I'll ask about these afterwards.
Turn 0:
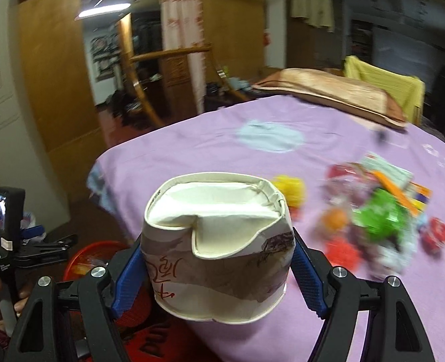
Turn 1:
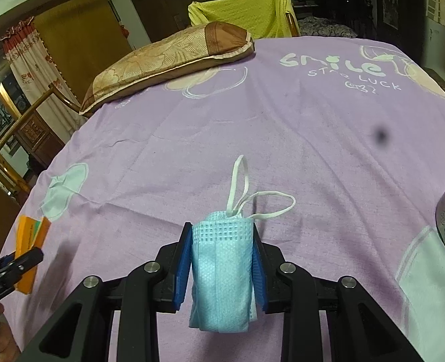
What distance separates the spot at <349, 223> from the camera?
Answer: 14.4 cm
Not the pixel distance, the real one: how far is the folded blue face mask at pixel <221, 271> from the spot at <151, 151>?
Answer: 25.1 cm
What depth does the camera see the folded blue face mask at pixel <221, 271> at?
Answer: 9.4 cm
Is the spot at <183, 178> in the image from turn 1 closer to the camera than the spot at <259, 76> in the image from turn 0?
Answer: Yes
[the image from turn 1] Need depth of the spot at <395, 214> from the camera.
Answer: 13.3 cm
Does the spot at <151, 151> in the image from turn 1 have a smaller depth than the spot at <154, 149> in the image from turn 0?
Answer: Yes
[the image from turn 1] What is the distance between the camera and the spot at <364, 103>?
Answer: 23.3 cm
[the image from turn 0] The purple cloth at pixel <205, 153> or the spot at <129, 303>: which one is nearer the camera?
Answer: The spot at <129, 303>
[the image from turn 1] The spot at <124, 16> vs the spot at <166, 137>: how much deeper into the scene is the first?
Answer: 134.3 cm
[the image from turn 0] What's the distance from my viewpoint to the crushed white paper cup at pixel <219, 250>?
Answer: 7.9 cm
